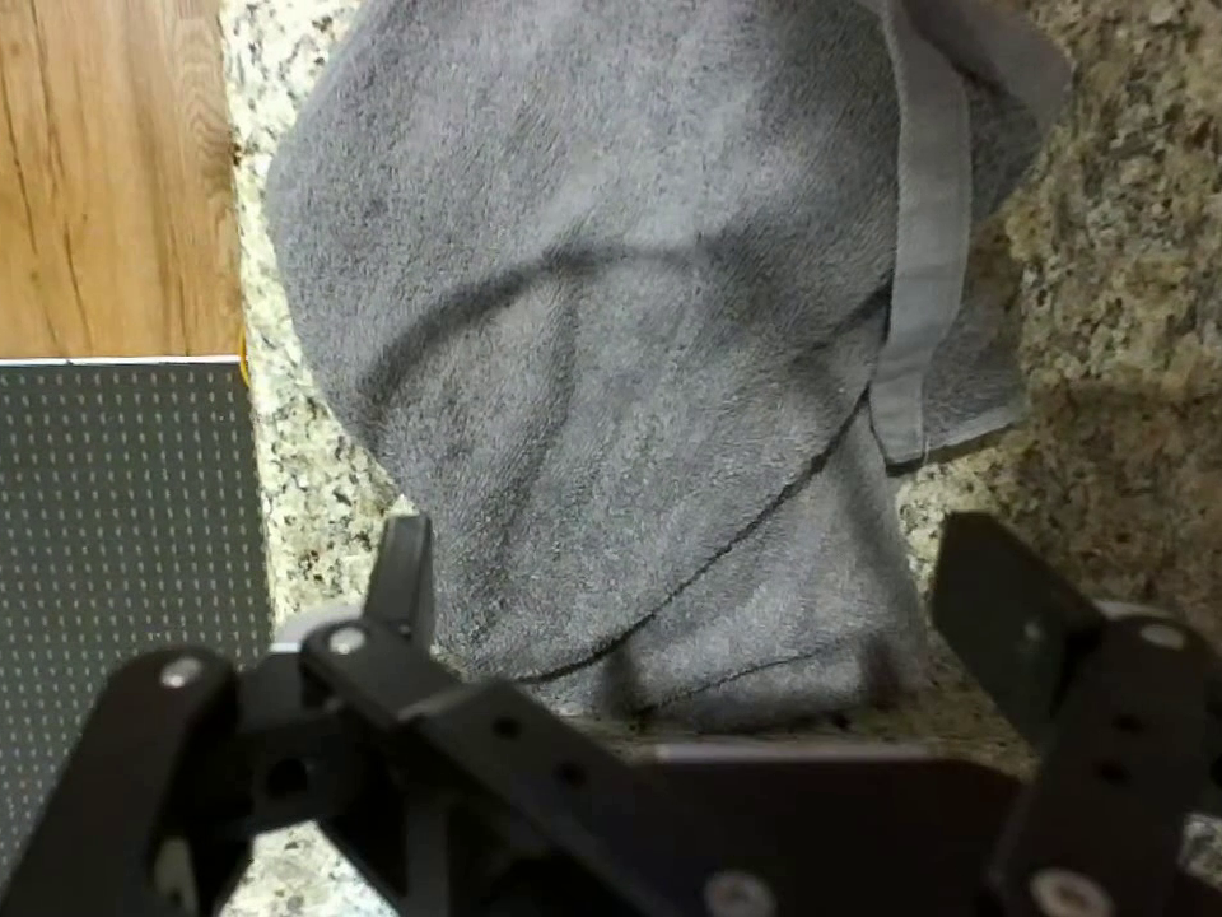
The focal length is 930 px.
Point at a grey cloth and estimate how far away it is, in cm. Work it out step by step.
Pixel: (609, 205)
Opposite edges: (311, 364), (1012, 364)
Size in pixels = 1012 - 311 = 701 px
Physical size: about 27.8 cm
Depth = focal length * physical size / size in pixels = 930 * 27.8 / 701 = 36.9 cm
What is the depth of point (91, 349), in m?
1.271
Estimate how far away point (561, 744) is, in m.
0.089
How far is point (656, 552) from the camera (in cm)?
34.7
